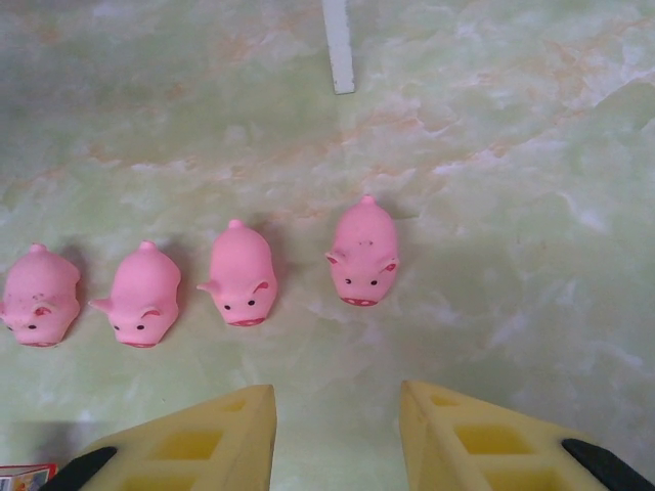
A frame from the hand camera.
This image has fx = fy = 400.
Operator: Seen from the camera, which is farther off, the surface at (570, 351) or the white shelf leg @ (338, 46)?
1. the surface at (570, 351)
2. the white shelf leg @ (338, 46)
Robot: 2
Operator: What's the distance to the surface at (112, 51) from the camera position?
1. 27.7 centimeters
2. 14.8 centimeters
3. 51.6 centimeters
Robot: 1
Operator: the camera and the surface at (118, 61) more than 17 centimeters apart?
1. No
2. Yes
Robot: 2
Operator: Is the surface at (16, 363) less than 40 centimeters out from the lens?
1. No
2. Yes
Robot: 2
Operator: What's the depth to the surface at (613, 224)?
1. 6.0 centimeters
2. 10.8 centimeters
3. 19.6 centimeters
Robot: 3
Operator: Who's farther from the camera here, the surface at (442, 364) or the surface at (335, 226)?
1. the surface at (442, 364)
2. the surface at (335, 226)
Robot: 2
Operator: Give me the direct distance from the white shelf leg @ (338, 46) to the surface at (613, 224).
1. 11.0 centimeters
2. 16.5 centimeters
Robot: 2
